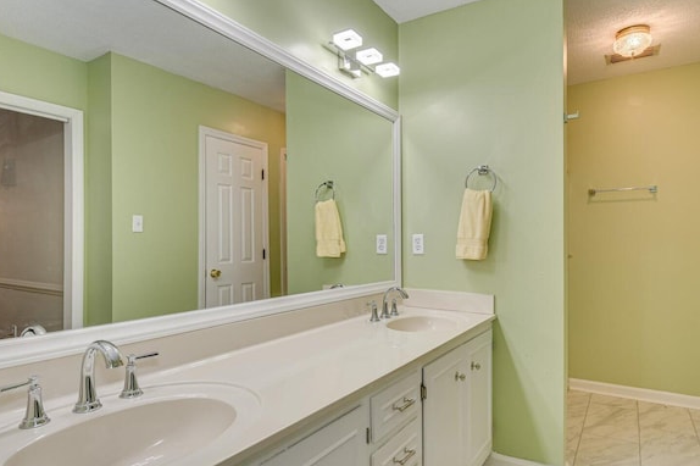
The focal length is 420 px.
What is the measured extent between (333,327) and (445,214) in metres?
0.93

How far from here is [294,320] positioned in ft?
5.71

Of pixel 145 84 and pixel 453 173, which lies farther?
pixel 453 173

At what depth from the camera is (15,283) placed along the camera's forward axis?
1010 mm

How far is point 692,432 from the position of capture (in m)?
2.55

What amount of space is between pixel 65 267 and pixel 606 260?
3446 mm

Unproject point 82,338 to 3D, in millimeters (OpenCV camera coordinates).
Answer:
(-694, 274, 1094)

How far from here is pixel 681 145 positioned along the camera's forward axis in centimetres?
295

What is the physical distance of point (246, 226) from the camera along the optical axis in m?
1.59

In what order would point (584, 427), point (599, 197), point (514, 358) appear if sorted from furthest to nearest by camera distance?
point (599, 197), point (584, 427), point (514, 358)

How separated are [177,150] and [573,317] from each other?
3220mm

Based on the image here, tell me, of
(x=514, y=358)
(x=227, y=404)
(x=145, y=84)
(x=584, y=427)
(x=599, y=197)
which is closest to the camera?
(x=227, y=404)

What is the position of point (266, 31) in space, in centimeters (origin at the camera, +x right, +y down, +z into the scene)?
(-32, -78, 163)

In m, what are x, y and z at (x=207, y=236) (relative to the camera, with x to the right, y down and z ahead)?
(-0.49, 0.01, 1.45)

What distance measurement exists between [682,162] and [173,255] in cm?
341

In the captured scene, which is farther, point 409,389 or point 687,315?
point 687,315

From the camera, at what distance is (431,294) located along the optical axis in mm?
2364

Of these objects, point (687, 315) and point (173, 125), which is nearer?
point (173, 125)

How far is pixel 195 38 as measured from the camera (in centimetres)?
140

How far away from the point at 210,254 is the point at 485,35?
184cm

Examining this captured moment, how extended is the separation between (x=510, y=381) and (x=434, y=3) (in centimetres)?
207

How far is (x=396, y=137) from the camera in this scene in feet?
8.10

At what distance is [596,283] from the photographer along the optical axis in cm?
323
